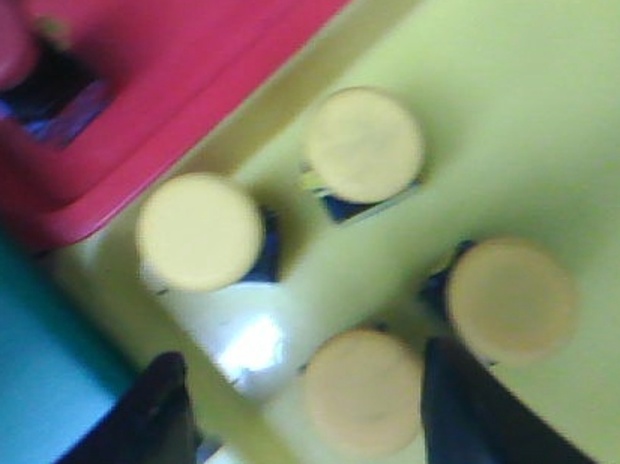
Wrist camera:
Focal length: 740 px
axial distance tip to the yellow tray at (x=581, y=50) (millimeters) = 214
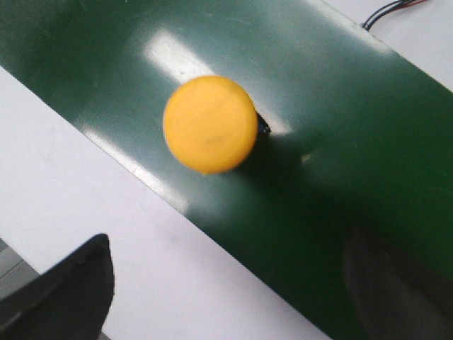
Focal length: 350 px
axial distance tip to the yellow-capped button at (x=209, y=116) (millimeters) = 14
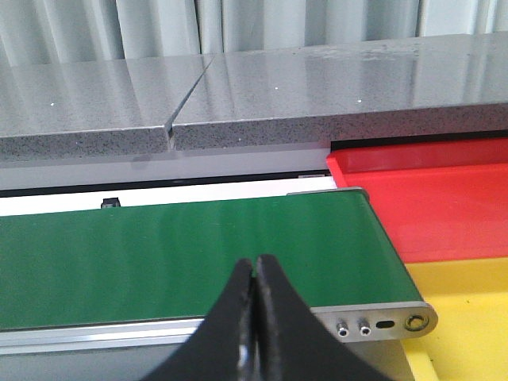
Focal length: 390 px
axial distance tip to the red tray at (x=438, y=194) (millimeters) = 360
